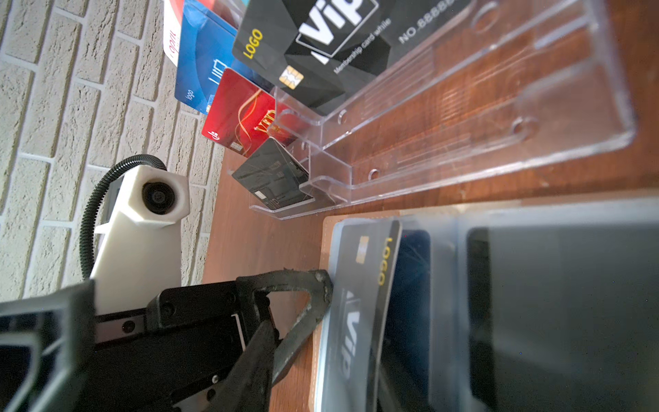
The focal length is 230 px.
Input: Report the depth value at the spot at <113, 143>. Use cm. Number only.
Output: 49.9
Input: Depth of the spot at <47, 28> from the viewer, in cm? Number only.
Output: 44.5
Input: What distance is there between the spot at <133, 126> and the spot at <398, 68>, in cm? Number only.
Output: 62.2
Input: Let me know the depth of the spot at <133, 126>. Use cm. Number only.
Output: 51.8
Input: Roughly how far is the spot at <292, 25> from the spot at <204, 71> in the actual scene, in cm? Number only.
Output: 8.9
Input: Distance from camera: which is greater, the spot at <204, 71> or the spot at <156, 29>?
Output: spot at <156, 29>
Input: Please tell me the depth of the spot at <398, 68> as seen from the camera. Use cm. Number only.
Output: 9.0
Input: Can you tell how far the spot at <292, 25> is from the camera, in cm? Number only.
Output: 8.7
